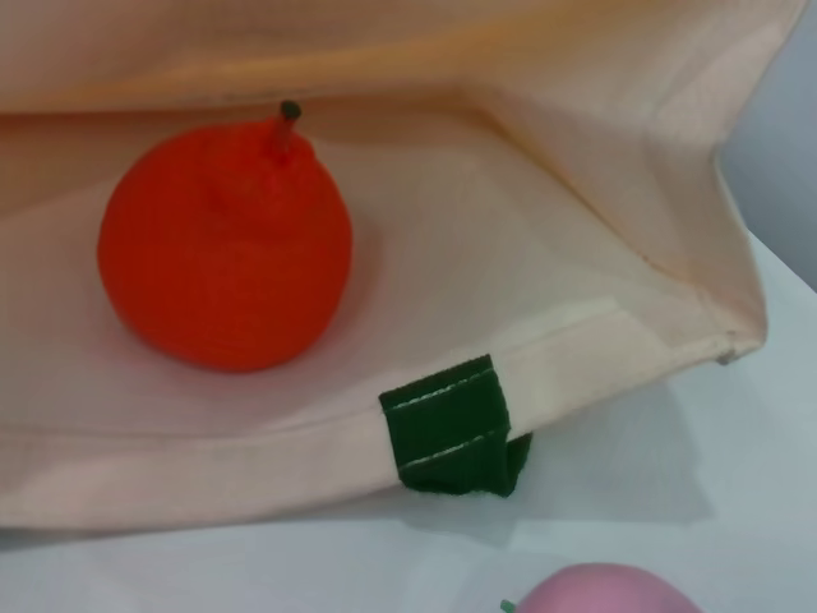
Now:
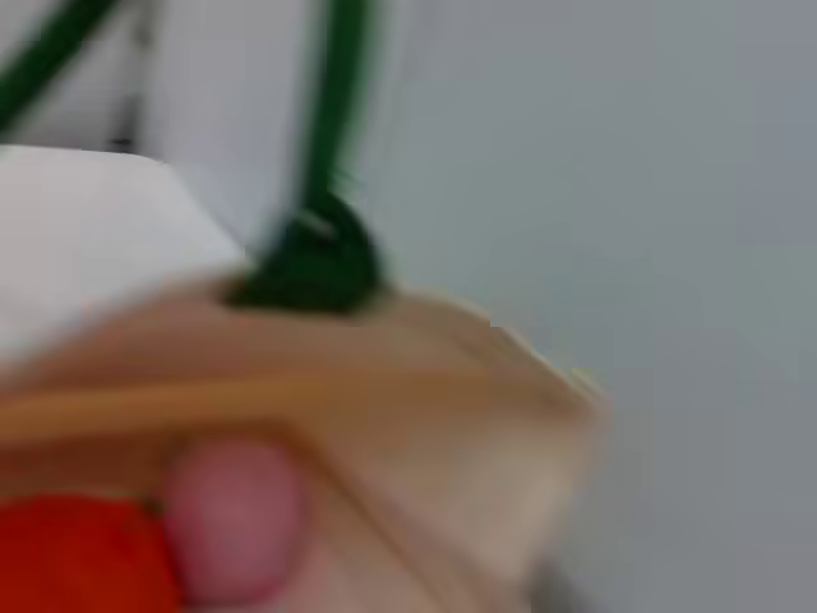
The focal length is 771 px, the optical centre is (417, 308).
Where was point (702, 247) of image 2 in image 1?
out of view
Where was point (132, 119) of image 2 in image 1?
out of view
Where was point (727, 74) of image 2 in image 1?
out of view
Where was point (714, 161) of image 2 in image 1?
out of view
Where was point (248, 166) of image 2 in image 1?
out of view
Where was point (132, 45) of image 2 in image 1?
out of view
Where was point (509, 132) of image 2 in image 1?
out of view
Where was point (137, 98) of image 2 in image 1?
out of view
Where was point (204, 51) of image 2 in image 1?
out of view
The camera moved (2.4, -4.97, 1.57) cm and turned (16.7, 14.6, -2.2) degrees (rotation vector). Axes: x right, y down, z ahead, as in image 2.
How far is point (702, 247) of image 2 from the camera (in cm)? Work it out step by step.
Match in image 1: out of view, so can't triangulate
Depth ≈ 32.5 cm
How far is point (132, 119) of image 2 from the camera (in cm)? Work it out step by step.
Match in image 1: out of view, so can't triangulate
Depth ≈ 75.6 cm
